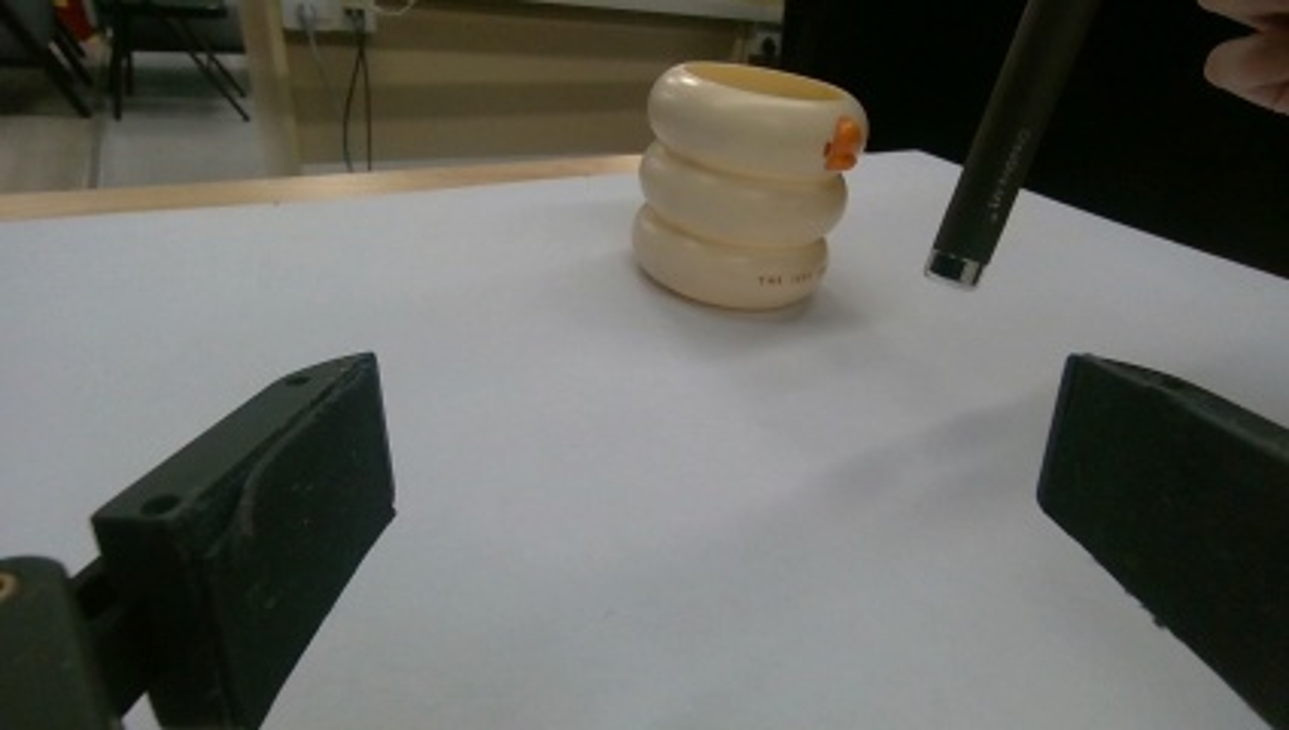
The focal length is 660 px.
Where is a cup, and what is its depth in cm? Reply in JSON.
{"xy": [758, 129], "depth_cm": 27.3}
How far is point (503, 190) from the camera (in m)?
0.426
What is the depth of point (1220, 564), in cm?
7.1
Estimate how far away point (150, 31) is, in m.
2.779
